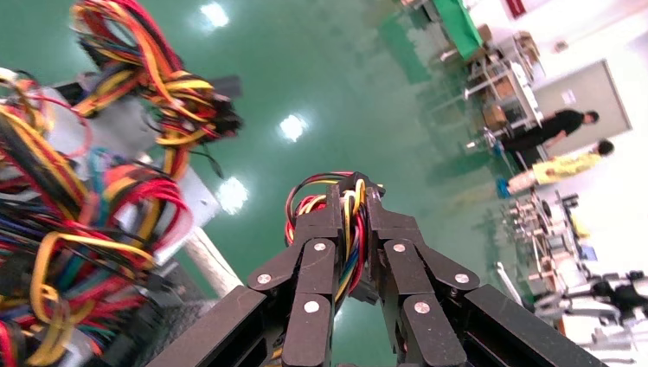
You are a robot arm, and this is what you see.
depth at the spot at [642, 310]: 120 inches
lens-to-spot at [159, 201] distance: 7 inches
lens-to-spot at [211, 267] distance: 15 inches
